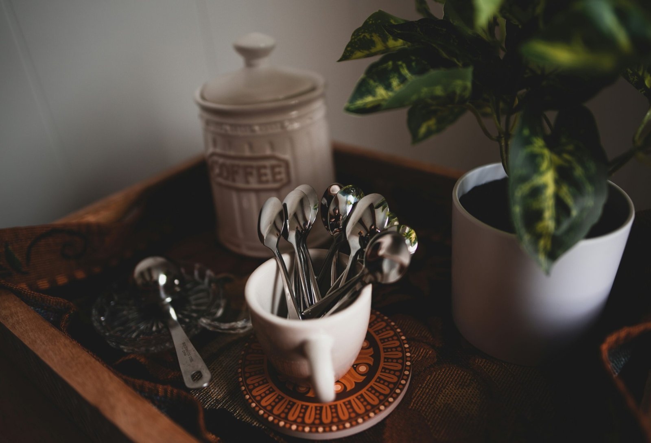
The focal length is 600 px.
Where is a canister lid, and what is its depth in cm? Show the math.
Position in the image: (258, 77)
Endpoints: (203, 86), (314, 75)
Size in pixels = sqrt((314 - 203)**2 + (86 - 75)**2) = 112 px
True size ~ 9.6 cm
Depth = focal length * true size / size in pixels = 600 * 9.6 / 112 = 51.4 cm
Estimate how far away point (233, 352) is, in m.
0.44
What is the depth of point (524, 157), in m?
0.32
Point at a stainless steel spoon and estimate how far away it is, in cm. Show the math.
Position in the image: (162, 295)
Endpoints: (149, 257), (200, 387)
Size in pixels = sqrt((200 - 149)**2 + (387 - 257)**2) = 140 px
True size ~ 11.4 cm
Depth = focal length * true size / size in pixels = 600 * 11.4 / 140 = 48.9 cm
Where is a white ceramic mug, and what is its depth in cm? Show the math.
Position in the image: (309, 336)
Endpoints: (248, 280), (348, 369)
Size in pixels = sqrt((348 - 248)**2 + (369 - 280)**2) = 134 px
True size ~ 8.1 cm
Depth = focal length * true size / size in pixels = 600 * 8.1 / 134 = 36.3 cm
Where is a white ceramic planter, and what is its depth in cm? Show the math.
Position in the image: (522, 286)
Endpoints: (452, 265), (604, 302)
Size in pixels = sqrt((604 - 452)**2 + (302 - 265)**2) = 156 px
True size ~ 10.1 cm
Depth = focal length * true size / size in pixels = 600 * 10.1 / 156 = 38.8 cm
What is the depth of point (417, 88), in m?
0.32
